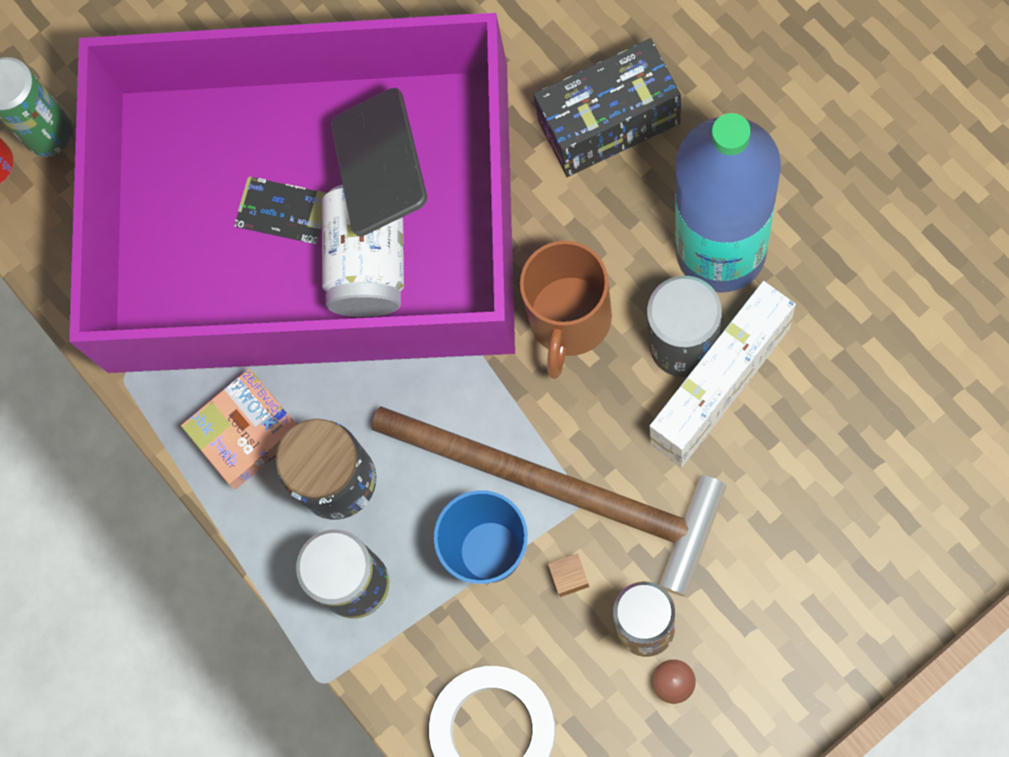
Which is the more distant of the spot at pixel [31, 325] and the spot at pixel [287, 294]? The spot at pixel [31, 325]
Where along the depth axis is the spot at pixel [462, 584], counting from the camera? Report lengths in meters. 1.73m
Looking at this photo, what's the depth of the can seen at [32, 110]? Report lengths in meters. 1.77m
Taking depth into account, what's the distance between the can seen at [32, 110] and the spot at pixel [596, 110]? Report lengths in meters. 0.54m
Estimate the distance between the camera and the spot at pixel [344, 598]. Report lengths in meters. 1.62m
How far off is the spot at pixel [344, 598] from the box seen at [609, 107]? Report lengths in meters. 0.53m
